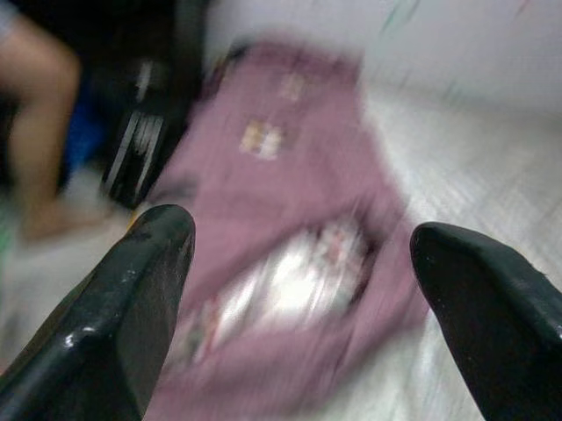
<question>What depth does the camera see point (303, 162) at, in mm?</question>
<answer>I'd estimate 696 millimetres.</answer>
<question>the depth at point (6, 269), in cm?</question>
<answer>About 87.8 centimetres from the camera.</answer>
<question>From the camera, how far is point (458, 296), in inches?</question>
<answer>Around 3.2 inches.</answer>
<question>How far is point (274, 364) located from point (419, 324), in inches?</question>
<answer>About 7.8 inches apart.</answer>
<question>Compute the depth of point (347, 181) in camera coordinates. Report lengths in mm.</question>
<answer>The camera is 650 millimetres from point (347, 181).</answer>
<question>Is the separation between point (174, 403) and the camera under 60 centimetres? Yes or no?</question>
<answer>Yes</answer>
